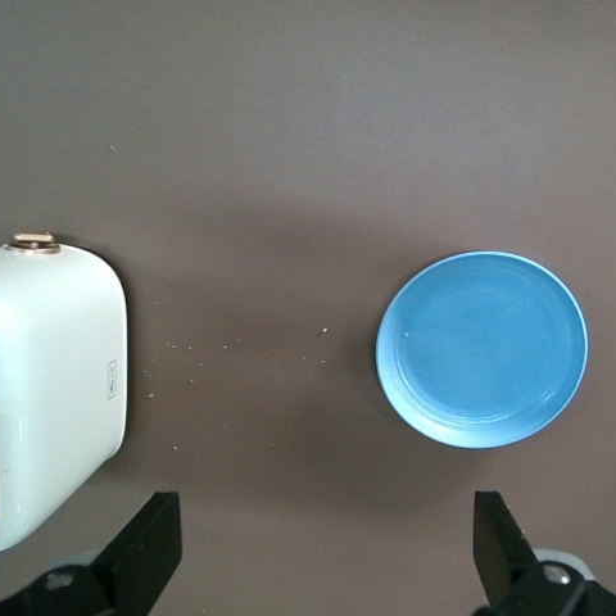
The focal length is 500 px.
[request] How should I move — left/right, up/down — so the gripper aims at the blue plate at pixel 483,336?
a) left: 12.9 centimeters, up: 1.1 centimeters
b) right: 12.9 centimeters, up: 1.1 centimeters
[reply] b)
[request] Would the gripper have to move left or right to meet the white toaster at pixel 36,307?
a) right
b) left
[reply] b)
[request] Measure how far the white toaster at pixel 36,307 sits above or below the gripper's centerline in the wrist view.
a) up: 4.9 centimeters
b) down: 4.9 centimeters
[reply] a)
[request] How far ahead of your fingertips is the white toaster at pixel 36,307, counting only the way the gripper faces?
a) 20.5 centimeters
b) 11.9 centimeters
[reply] a)
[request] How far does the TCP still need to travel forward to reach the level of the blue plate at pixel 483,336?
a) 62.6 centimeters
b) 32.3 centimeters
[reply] b)
